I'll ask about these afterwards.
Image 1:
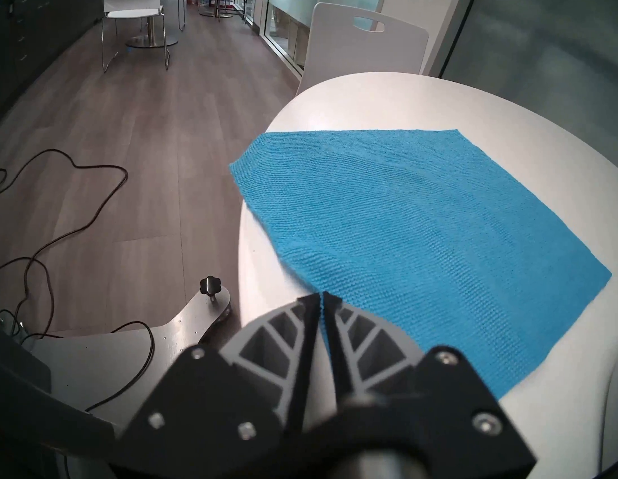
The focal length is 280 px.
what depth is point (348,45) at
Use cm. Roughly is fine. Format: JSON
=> {"value_cm": 82}
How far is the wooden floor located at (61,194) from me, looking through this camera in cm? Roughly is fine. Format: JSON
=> {"value_cm": 108}
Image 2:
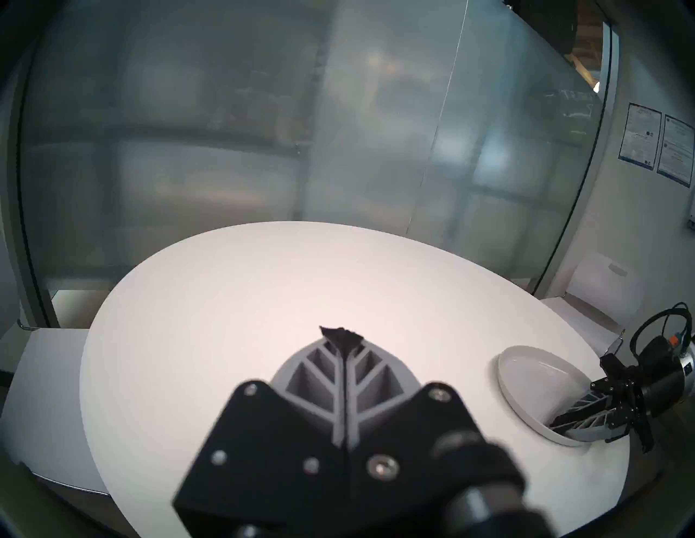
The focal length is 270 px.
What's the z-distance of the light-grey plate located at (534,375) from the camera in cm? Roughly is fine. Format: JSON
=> {"value_cm": 37}
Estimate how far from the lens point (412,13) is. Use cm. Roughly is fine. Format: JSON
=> {"value_cm": 71}
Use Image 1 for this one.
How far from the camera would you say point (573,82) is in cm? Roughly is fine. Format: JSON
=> {"value_cm": 61}
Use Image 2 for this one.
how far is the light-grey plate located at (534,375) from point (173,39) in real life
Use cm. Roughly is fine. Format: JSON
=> {"value_cm": 108}
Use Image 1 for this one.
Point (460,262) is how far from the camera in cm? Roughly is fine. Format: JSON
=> {"value_cm": 16}
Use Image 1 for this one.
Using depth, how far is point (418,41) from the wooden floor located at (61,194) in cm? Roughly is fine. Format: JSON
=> {"value_cm": 161}
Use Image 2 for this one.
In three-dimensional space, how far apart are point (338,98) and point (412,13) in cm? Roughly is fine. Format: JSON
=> {"value_cm": 39}
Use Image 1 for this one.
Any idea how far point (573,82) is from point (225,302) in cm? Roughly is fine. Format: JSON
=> {"value_cm": 126}
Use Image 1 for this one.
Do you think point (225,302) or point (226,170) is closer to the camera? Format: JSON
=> {"value": "point (225,302)"}
